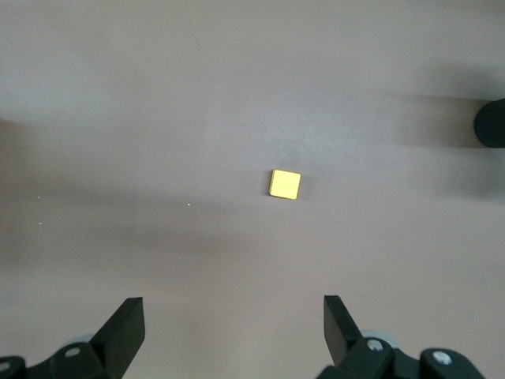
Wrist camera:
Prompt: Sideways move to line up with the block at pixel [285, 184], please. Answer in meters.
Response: About 0.074m to the right.

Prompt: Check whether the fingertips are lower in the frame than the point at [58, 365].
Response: No.

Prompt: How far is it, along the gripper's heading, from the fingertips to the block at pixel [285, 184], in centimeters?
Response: That'd be 42.8cm.

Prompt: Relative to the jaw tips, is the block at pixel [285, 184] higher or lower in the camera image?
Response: In the camera image, the block at pixel [285, 184] appears higher than the jaw tips.

